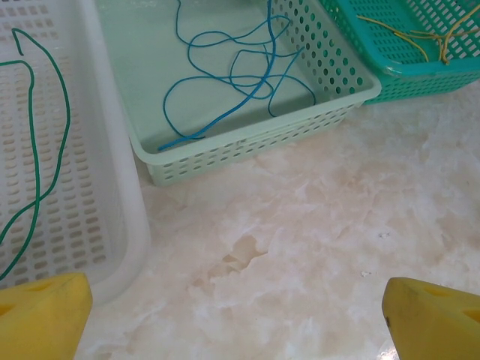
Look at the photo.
delta to the teal basket @ (406, 75) (gripper frame): 16.3 centimeters to the right / 4.1 centimeters up / 23.2 centimeters forward.
forward distance from the fingertips along the gripper's axis to the white basket @ (92, 217): 16.6 centimeters.
lateral move to align with the white basket @ (92, 217): 13.8 centimeters to the left.
